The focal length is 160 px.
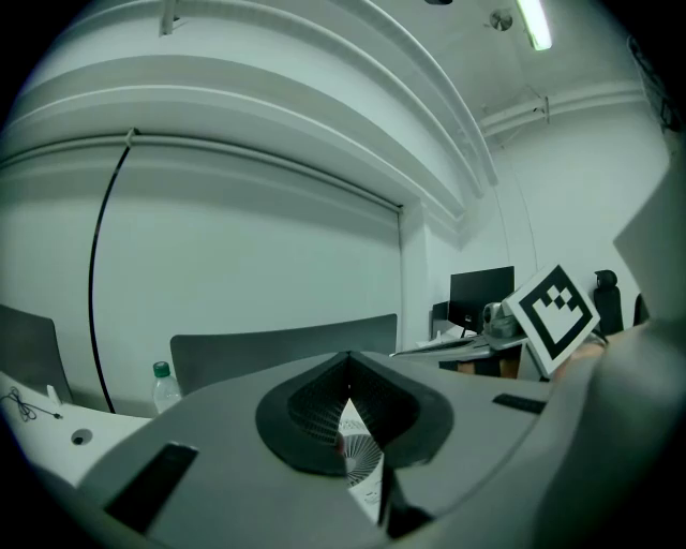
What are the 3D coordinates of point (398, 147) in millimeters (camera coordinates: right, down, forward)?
(343, -804, 861)

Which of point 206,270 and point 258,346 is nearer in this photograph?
point 258,346

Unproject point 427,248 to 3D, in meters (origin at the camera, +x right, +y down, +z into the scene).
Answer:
(0.588, -0.173, 1.078)

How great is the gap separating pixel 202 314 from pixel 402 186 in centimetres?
128.6

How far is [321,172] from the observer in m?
0.821

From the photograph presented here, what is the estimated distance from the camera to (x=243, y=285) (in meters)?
0.599

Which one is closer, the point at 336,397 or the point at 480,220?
the point at 336,397

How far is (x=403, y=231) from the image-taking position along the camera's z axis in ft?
3.994

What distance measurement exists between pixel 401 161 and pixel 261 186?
0.935 metres

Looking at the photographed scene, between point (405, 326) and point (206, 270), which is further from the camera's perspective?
point (405, 326)

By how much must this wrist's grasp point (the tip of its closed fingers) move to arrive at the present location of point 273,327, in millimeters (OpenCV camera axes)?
(-318, 188, 544)

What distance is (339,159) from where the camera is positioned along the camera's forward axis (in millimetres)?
757

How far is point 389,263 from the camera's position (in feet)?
3.727

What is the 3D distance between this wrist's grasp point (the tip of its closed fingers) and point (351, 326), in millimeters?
469

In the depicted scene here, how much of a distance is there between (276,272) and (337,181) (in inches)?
24.68

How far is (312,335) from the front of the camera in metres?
0.467

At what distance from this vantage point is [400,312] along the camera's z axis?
1.168m

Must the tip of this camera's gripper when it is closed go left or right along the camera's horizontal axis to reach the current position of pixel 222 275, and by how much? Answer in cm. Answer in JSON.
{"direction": "left", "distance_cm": 49.2}

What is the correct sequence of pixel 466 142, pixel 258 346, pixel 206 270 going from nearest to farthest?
pixel 258 346 → pixel 206 270 → pixel 466 142

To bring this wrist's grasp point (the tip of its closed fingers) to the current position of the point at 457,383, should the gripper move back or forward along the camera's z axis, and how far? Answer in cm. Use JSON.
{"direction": "back", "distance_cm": 5.3}

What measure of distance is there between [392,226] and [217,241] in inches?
44.21

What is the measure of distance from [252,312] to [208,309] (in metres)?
0.176

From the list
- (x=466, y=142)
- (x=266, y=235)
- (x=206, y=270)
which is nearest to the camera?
(x=206, y=270)

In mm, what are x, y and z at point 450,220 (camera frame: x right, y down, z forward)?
(1164, -574, 1554)

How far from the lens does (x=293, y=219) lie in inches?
29.39

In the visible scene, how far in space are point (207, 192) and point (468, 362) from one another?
2.937 feet

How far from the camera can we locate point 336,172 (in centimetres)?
86.0
